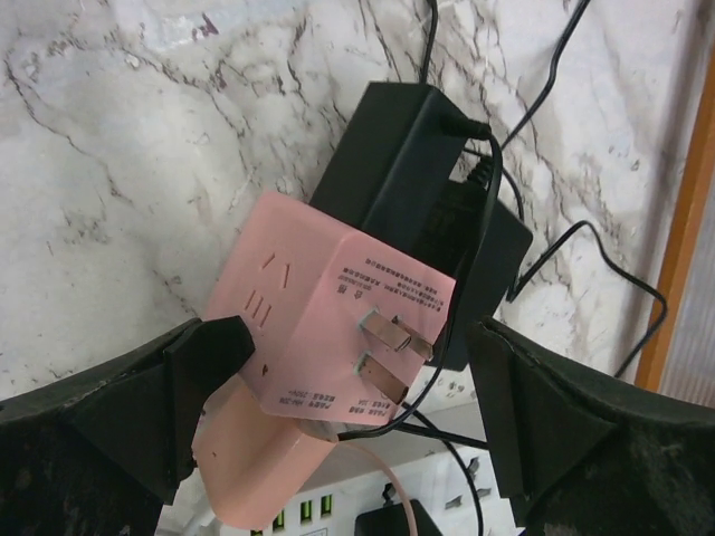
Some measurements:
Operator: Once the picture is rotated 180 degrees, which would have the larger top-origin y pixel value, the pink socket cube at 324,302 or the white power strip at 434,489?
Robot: The pink socket cube.
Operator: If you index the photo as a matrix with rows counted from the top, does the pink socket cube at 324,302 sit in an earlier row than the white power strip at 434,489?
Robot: Yes.
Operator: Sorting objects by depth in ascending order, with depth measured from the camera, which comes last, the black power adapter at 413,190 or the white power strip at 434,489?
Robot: The white power strip.
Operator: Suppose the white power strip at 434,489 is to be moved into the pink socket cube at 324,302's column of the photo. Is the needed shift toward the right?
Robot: No.
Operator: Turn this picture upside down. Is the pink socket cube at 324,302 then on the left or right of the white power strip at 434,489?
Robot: Right.
